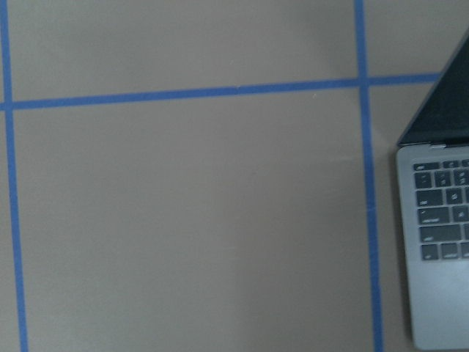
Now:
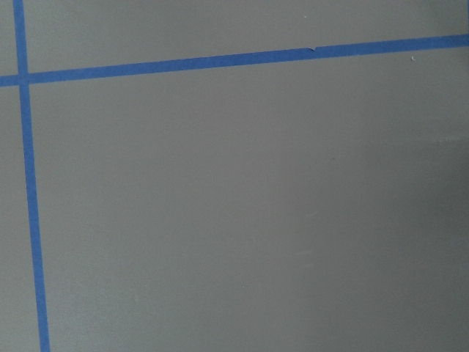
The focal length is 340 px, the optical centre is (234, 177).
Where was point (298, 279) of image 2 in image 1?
[226, 269]
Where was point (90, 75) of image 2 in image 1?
[62, 104]
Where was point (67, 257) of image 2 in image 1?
[41, 250]
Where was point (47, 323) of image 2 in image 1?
[25, 304]
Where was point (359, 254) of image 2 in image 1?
[273, 250]
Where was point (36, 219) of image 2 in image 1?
[16, 219]
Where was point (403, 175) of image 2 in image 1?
[307, 187]
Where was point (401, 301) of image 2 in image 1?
[306, 288]
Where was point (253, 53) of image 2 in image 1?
[191, 89]
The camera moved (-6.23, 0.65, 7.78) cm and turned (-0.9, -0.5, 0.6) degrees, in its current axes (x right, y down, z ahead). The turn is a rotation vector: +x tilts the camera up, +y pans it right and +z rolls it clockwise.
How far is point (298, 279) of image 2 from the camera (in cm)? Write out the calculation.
In image 1: (226, 269)
Lens distortion: small
Corrected for the turn = (226, 269) rotated by (0.9, 0.5, -0.6) degrees = (230, 263)
Parallax in x = 230 - 298 = -68 px
Pixels from centre = 230 - 234 = -4 px
Depth = (focal length * move right - pixels from centre * move ahead) / parallax = (340 * (-6.23) - (-4) * 7.78) / (-68) = (-2118.2 - (-31.12)) / (-68) = -2087.08 / (-68) = 30.7 cm
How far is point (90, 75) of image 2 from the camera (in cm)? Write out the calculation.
In image 1: (62, 104)
Lens distortion: small
Corrected for the turn = (62, 104) rotated by (0.9, 0.5, -0.6) degrees = (64, 101)
Parallax in x = 64 - 90 = -26 px
Pixels from centre = 64 - 234 = -170 px
Depth = (focal length * move right - pixels from centre * move ahead) / parallax = (340 * (-6.23) - (-170) * 7.78) / (-26) = (-2118.2 - (-1322.6)) / (-26) = -795.6 / (-26) = 30.6 cm
